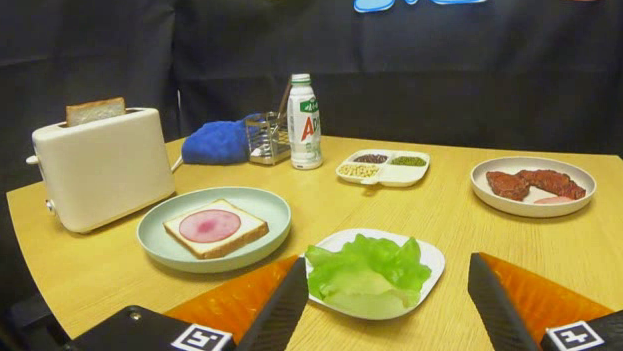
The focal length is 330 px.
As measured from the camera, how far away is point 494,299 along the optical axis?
0.326ft

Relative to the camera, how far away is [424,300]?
0.269m

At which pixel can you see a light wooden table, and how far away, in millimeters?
[593,240], 273 millimeters

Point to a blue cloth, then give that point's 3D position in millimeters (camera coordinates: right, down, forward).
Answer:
(215, 143), at (-214, -73, 700)

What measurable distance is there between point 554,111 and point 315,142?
0.537 metres

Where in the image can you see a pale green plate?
[169, 240]

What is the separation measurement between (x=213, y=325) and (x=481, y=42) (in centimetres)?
75.3

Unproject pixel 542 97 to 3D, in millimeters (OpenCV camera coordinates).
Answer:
(504, -189, 571)

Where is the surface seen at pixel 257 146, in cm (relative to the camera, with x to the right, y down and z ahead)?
(-11.9, -6.9, 70.4)

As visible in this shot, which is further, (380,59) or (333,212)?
(380,59)

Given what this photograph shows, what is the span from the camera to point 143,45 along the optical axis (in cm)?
108.8

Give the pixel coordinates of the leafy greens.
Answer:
(368, 269)

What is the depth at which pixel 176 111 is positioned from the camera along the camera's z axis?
51.50 inches

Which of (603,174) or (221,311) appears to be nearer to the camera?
(221,311)

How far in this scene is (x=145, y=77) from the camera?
45.07 inches

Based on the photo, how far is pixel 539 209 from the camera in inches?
13.35

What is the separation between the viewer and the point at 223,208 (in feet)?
1.475

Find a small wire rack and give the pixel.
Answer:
(266,137)

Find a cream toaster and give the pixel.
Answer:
(103, 169)

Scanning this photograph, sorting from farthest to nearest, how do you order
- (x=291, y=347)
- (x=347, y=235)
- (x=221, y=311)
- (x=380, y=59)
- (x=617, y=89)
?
(x=380, y=59) → (x=617, y=89) → (x=347, y=235) → (x=291, y=347) → (x=221, y=311)

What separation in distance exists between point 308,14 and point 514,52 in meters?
0.568

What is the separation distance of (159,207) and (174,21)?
42.74 inches

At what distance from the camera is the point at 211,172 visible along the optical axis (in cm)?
67.4
